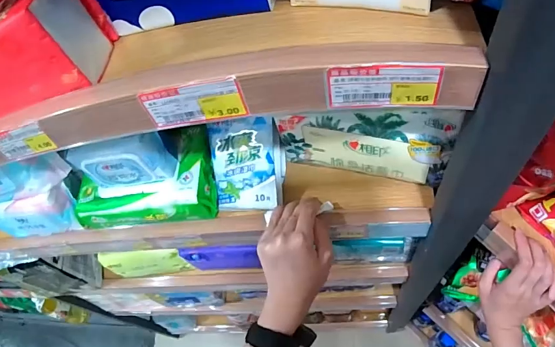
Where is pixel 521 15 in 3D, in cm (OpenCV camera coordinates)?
(11.6, -8.8, 16.6)

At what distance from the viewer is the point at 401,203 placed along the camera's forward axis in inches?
17.71

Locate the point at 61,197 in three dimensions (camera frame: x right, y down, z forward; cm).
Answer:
(-28.1, 1.7, 46.4)

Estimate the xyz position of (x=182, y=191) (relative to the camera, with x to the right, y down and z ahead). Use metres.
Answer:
(-0.108, 0.017, 0.447)

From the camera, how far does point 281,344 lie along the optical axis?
0.381 meters

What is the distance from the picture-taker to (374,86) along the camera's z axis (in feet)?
0.789

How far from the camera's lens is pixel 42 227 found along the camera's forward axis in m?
0.497

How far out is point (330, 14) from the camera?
271 mm

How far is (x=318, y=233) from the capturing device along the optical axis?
419 mm

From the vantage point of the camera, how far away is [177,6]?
0.284 metres

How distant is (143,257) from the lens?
64.8cm

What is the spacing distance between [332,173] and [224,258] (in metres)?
0.256

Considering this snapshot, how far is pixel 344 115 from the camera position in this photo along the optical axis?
0.402m

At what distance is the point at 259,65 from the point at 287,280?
0.745 ft
